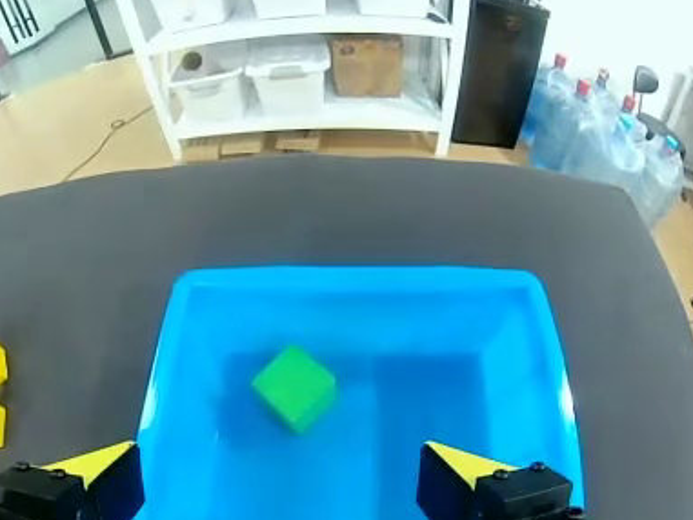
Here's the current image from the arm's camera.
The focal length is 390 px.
[request] At what distance from the camera does the spot at pixel 199,430 appear (millimeters)? Just the number.
[reply] 160
[request] So how far away from us is the single green cube seen at 295,388 in this picture (millimeters)? Just the number.
[reply] 173
[request] how far the single green cube seen at 295,388 from the spot at pixel 555,413
Use millimeters. Just the number.
[reply] 119
[request] How far is the spot at pixel 233,406 from where the picture was taken (millimeters)? Just the number.
[reply] 190
[request] Work out whether the spot at pixel 399,17 or the spot at pixel 261,40 is the more distant one.
[reply] spot at pixel 261,40
[request] The spot at pixel 555,413 is it farther from camera than the spot at pixel 357,177?
[reply] No
[request] What's the camera depth reading for the spot at pixel 370,286 (millimeters)? Just the number.
[reply] 163
